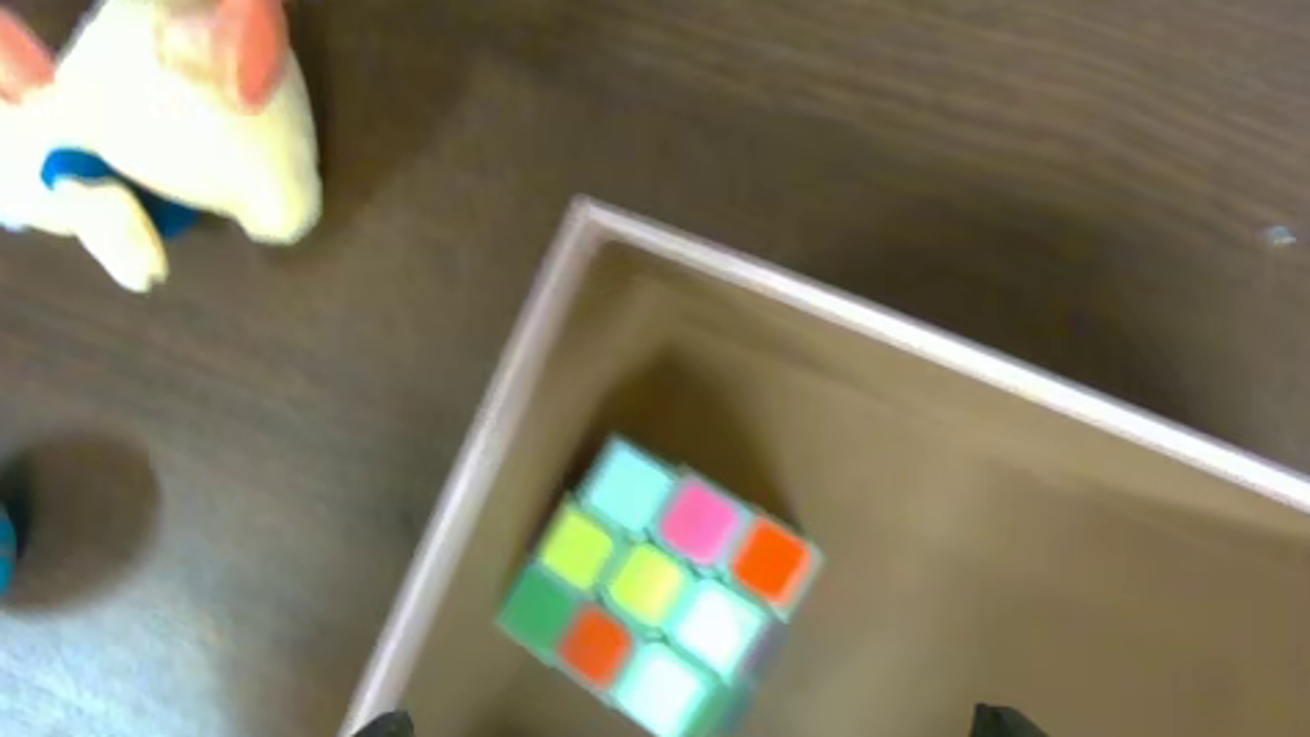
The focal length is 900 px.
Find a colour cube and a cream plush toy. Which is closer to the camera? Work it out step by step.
Colour cube: at (668, 575), depth ~ 21.2 cm
Cream plush toy: at (147, 131), depth ~ 26.0 cm
Depths: 21.2 < 26.0
Closer: colour cube
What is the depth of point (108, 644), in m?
0.310
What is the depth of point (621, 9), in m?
0.297
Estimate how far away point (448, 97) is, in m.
0.306
